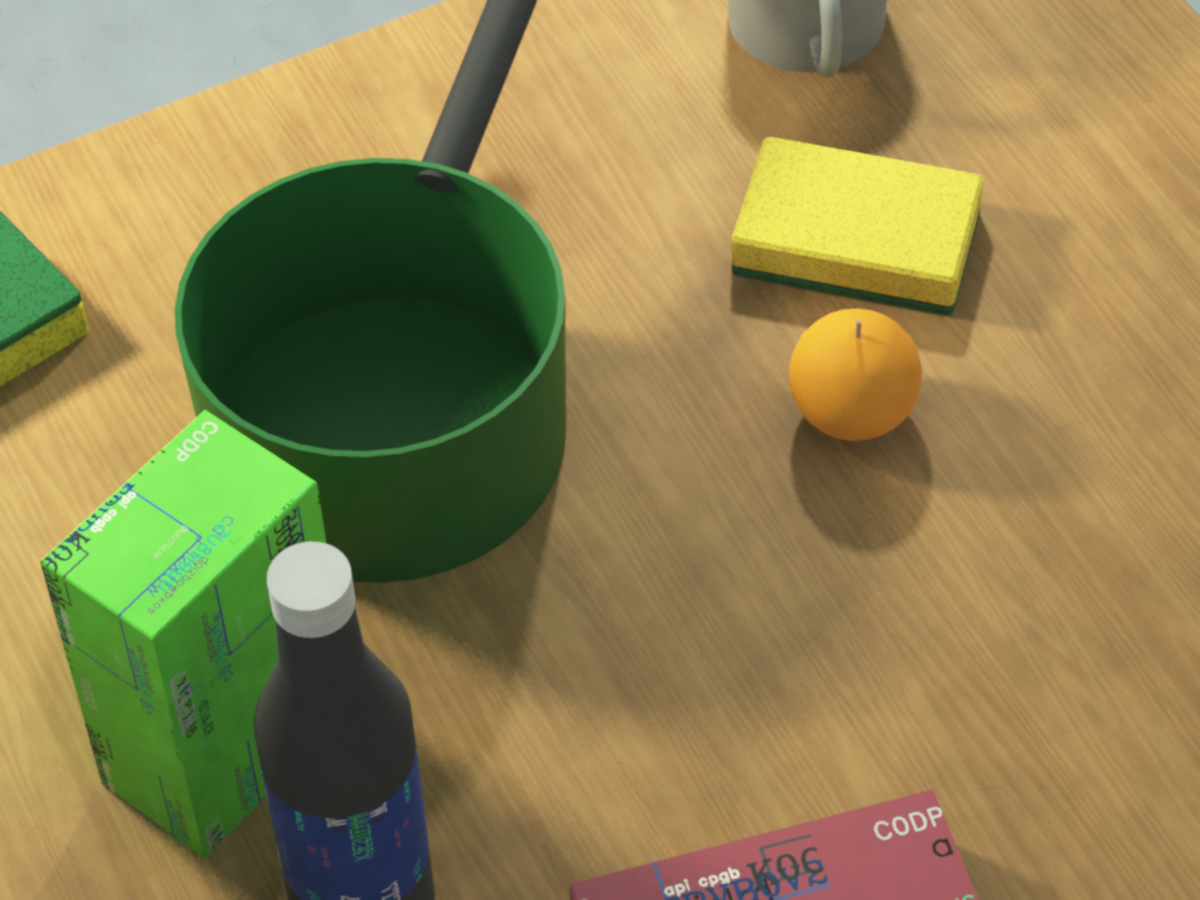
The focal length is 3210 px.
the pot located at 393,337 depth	1.50 m
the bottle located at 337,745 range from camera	1.19 m
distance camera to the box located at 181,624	1.22 m
